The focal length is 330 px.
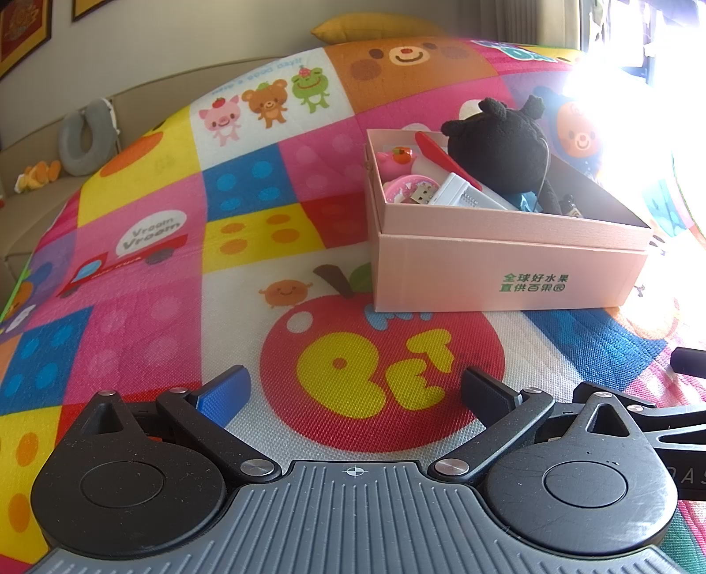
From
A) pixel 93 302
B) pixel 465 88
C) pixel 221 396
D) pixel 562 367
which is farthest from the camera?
pixel 465 88

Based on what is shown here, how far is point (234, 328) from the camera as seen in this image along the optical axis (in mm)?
187

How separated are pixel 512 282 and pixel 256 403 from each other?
0.516ft

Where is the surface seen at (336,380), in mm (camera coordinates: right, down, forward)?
(-9, 44, 159)

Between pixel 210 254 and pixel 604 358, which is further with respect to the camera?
pixel 210 254

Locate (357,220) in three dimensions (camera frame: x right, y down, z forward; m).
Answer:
(0.003, -0.063, 0.293)

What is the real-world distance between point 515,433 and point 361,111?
374 millimetres

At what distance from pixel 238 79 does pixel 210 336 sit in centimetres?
36.6

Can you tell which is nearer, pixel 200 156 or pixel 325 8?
pixel 200 156

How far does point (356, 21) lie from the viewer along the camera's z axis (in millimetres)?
715

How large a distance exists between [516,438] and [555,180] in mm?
297

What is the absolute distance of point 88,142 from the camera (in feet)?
2.774

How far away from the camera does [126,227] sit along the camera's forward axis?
0.319 m

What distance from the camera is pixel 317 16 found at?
864 millimetres

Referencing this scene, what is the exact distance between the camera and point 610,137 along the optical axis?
321 millimetres

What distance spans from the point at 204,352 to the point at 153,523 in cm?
14.1

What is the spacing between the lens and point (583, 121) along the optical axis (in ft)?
1.043

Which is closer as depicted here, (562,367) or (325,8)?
(562,367)

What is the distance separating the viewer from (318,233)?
0.276 m

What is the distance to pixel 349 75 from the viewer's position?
34.4 centimetres

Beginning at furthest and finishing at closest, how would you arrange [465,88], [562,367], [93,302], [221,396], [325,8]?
[325,8], [465,88], [93,302], [562,367], [221,396]

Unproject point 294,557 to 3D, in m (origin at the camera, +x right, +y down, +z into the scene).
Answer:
(-0.009, 0.041, 0.038)

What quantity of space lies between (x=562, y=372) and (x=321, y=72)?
40.6 centimetres
